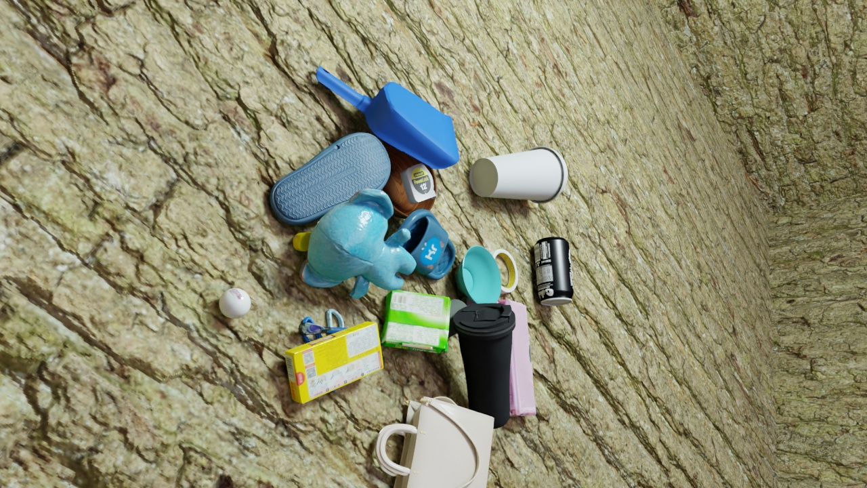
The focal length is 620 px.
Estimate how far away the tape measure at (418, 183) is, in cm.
106.8
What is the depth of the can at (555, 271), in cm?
141.9
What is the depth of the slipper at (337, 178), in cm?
96.9
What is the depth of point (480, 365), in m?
1.040
